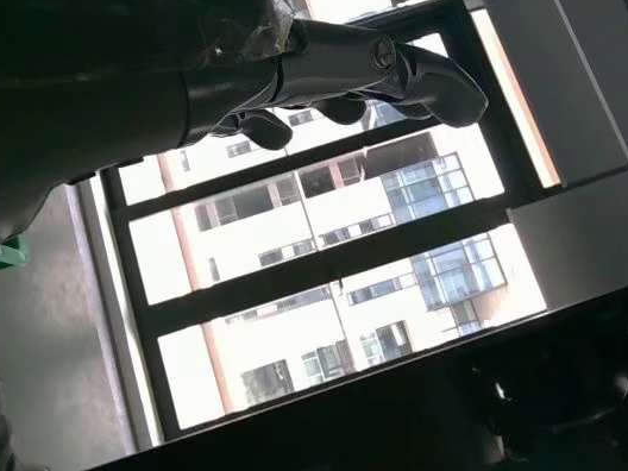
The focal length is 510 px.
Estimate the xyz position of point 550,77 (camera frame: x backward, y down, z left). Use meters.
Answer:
(-1.806, -0.567, -0.850)

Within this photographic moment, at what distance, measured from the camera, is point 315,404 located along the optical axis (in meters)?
0.350

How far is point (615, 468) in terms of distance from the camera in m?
0.317

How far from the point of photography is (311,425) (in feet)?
1.139

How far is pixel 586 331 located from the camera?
0.343 meters

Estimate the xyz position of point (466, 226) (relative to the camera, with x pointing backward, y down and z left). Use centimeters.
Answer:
(-188.7, -3.3, -57.1)

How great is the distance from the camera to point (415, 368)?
346mm

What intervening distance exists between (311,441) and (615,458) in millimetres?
200

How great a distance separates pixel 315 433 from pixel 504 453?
0.126m

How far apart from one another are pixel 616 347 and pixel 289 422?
23.1 centimetres

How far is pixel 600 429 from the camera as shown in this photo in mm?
325

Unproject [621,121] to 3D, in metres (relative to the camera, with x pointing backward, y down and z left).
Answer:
(-1.552, -0.356, -0.963)

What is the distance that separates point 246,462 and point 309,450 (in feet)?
0.143

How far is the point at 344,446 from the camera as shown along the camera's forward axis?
341 millimetres

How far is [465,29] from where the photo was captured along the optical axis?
1991 millimetres

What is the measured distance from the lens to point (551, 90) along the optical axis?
1.798 m

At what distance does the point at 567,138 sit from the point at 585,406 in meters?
1.669

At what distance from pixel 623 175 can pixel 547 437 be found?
168.8 cm
